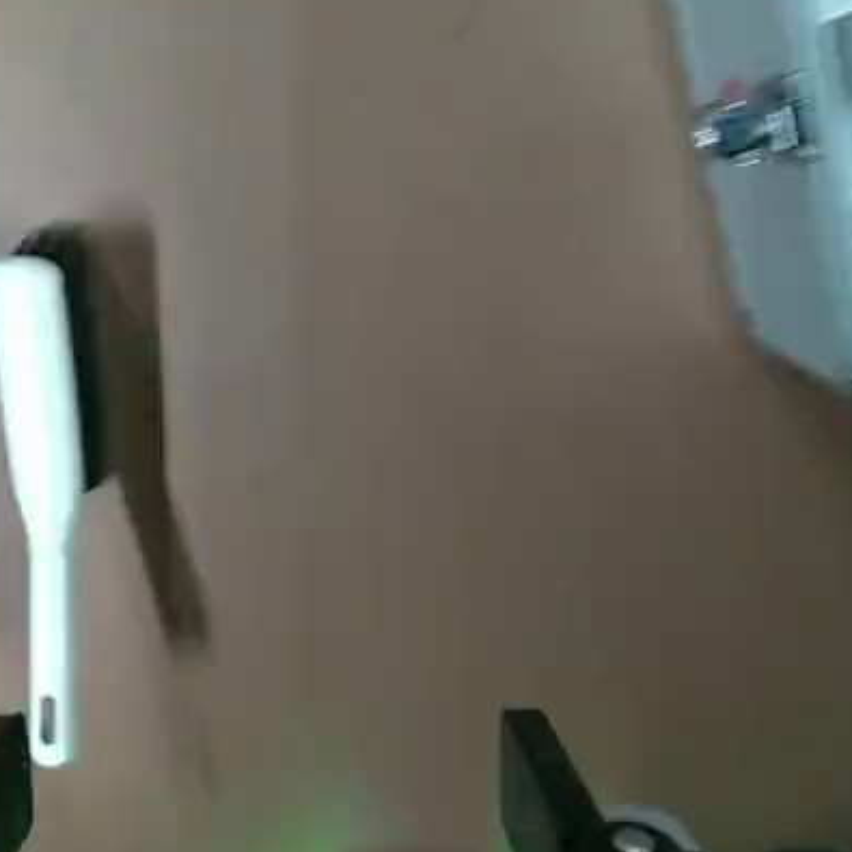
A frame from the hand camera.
Q1. Where does the white brush at pixel (24,285) sit, left or right, with respect to the gripper?
A1. left

Q2. Which vertical adjustment, up or down in the camera picture, aims the jaws straight at the white brush at pixel (24,285)?
A2. up

Q3. How far must the jaws travel forward to reach the level of the white brush at pixel (24,285) (cm)?
A3. 26.9 cm

